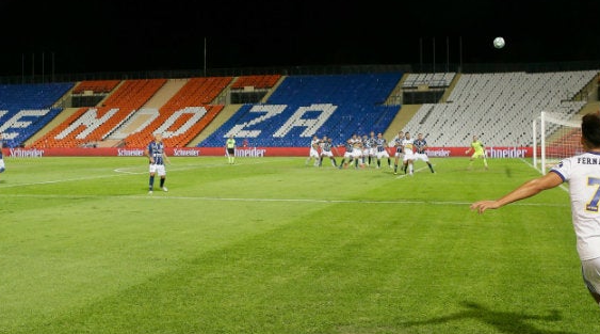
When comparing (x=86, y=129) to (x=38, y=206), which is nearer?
(x=38, y=206)

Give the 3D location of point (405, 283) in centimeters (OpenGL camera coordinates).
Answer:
(126, -138, -777)

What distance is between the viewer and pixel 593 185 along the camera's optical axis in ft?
17.1

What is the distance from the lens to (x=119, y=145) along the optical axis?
2440 inches

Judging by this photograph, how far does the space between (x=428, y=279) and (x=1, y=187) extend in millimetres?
19066

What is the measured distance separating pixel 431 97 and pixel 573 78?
13.0 m

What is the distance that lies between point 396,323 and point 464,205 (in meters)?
10.6

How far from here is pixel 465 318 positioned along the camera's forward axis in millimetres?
6298

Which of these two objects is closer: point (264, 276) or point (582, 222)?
point (582, 222)

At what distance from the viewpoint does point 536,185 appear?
5211mm

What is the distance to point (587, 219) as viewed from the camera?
17.1 ft

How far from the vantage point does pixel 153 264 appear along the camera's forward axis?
9.06 m

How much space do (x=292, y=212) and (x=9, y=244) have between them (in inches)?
246

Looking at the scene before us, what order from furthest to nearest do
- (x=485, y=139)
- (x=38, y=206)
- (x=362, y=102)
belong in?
(x=362, y=102) > (x=485, y=139) > (x=38, y=206)

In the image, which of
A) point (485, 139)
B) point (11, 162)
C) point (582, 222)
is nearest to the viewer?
point (582, 222)

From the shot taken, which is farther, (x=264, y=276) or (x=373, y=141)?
(x=373, y=141)

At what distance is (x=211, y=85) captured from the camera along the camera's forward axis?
70568 millimetres

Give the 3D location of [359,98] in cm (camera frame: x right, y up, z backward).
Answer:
(599, 687, -6443)

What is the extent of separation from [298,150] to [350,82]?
16.7 m

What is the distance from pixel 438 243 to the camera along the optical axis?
34.7 feet

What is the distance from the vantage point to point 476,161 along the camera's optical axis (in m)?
43.2

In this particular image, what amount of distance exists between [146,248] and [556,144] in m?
42.1

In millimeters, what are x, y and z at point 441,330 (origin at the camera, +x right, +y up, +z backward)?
(1283, -1472, -5928)
